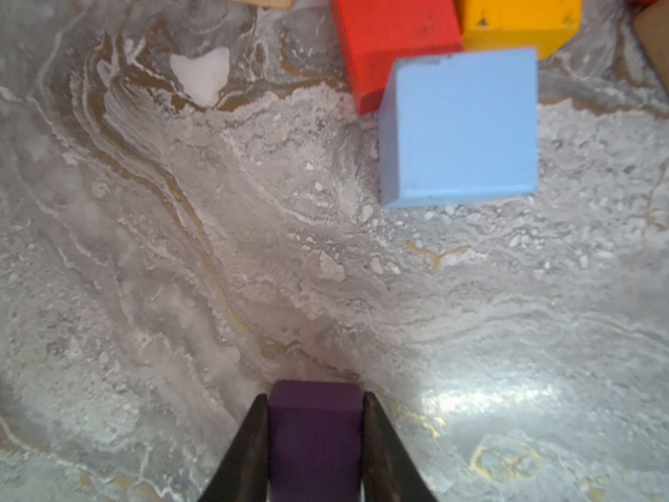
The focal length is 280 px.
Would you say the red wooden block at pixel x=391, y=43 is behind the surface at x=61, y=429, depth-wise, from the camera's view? No.
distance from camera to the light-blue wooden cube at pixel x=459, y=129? 64 mm.
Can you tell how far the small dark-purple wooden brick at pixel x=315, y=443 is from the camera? 83 mm.
